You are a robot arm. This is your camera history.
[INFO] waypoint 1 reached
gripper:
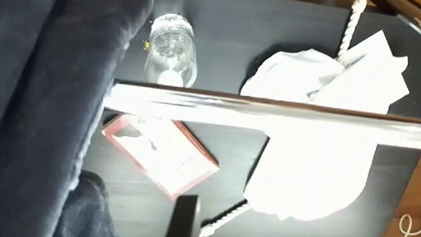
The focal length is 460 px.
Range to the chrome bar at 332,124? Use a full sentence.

As far as I can tell, the chrome bar at 332,124 is 0.310 m from the camera.

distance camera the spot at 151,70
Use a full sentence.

Measured from the camera, the spot at 151,70 is 0.563 m away.

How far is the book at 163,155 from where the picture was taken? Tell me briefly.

The book at 163,155 is at a depth of 0.808 m.

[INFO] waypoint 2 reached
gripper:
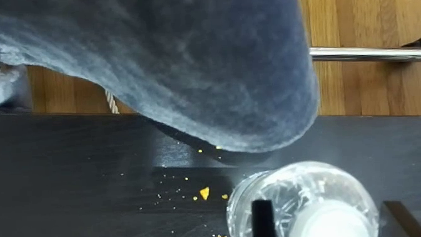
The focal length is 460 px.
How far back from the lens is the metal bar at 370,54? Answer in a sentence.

The camera's distance to the metal bar at 370,54 comes out to 0.774 m.

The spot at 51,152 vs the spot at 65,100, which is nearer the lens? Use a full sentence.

Between the spot at 51,152 and the spot at 65,100, the one that comes first in depth is the spot at 51,152.

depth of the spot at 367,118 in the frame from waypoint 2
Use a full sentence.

The camera is separated from the spot at 367,118 in the frame from waypoint 2 by 0.370 m.

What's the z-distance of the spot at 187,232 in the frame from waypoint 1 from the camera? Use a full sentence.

The estimated depth of the spot at 187,232 in the frame from waypoint 1 from the camera is 0.128 m.

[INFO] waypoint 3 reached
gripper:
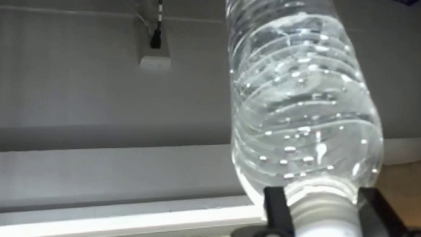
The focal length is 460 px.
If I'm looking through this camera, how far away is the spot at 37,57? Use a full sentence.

The distance between the lens and the spot at 37,57 is 0.986 m.

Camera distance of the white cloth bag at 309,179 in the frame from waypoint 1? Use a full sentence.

The distance between the lens and the white cloth bag at 309,179 in the frame from waypoint 1 is 0.832 m.

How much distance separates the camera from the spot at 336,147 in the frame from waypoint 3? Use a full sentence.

The spot at 336,147 in the frame from waypoint 3 has a depth from the camera of 0.175 m.

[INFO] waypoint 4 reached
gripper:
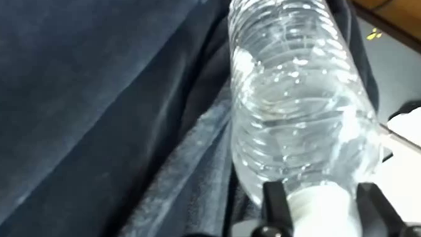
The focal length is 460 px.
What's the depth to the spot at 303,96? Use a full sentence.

The distance between the lens and the spot at 303,96 is 0.182 m.

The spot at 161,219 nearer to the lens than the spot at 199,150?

yes

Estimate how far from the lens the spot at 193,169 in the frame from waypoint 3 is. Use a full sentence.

The camera sees the spot at 193,169 in the frame from waypoint 3 at a depth of 0.869 m.

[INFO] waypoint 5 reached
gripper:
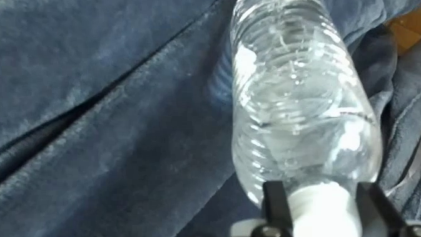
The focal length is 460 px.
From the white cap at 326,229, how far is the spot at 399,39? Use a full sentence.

The straight-line distance between the white cap at 326,229 and the spot at 399,39 is 1.300 m.

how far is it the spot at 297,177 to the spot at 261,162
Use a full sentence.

The actual distance between the spot at 297,177 and the spot at 261,162 is close to 0.018 m.

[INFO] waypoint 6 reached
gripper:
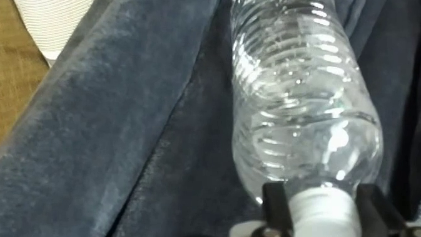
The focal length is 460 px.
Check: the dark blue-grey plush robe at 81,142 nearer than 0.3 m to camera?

yes

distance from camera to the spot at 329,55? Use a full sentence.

The estimated depth of the spot at 329,55 from the camera is 0.198 m.

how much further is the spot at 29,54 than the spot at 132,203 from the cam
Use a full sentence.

Measured from the camera, the spot at 29,54 sits behind the spot at 132,203 by 0.912 m.

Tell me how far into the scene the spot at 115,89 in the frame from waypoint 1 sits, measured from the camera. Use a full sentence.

Relative to the camera, the spot at 115,89 in the frame from waypoint 1 sits at a depth of 0.282 m.

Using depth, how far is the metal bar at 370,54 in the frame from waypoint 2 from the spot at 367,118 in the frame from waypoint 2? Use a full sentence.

The spot at 367,118 in the frame from waypoint 2 lies at a distance from the metal bar at 370,54 in the frame from waypoint 2 of about 0.441 m.

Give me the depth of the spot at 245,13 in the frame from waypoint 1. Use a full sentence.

The spot at 245,13 in the frame from waypoint 1 sits 0.708 m from the camera.

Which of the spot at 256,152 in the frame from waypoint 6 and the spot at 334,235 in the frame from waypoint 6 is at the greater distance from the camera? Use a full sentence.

Comparing the spot at 334,235 in the frame from waypoint 6 and the spot at 256,152 in the frame from waypoint 6, the more distant object is the spot at 256,152 in the frame from waypoint 6.

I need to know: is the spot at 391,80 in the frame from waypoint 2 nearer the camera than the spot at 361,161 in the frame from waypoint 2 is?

no

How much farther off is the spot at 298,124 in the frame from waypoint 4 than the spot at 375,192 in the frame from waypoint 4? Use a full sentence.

Behind the spot at 375,192 in the frame from waypoint 4, at a greater camera distance, sits the spot at 298,124 in the frame from waypoint 4, by 0.025 m.

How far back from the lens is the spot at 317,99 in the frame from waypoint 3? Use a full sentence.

Along the camera's viewing axis, the spot at 317,99 in the frame from waypoint 3 is 0.187 m out.

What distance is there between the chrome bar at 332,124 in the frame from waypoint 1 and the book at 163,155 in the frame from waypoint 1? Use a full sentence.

The chrome bar at 332,124 in the frame from waypoint 1 and the book at 163,155 in the frame from waypoint 1 are 0.529 m apart.

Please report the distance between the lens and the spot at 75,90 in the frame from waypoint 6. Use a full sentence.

The distance between the lens and the spot at 75,90 in the frame from waypoint 6 is 0.186 m.

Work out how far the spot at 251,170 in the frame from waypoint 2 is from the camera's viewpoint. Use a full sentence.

Relative to the camera, the spot at 251,170 in the frame from waypoint 2 sits at a depth of 0.365 m.

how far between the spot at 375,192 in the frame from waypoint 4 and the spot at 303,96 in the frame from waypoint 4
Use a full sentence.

distance from the spot at 375,192 in the frame from waypoint 4 to the spot at 303,96 in the frame from waypoint 4 is roughly 0.049 m

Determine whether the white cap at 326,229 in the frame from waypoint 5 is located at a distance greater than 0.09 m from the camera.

yes

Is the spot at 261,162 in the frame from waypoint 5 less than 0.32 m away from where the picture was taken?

yes

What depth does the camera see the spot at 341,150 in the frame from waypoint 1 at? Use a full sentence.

Measured from the camera, the spot at 341,150 in the frame from waypoint 1 is 0.779 m away.

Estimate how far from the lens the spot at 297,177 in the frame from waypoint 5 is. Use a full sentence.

The spot at 297,177 in the frame from waypoint 5 is at a depth of 0.167 m.

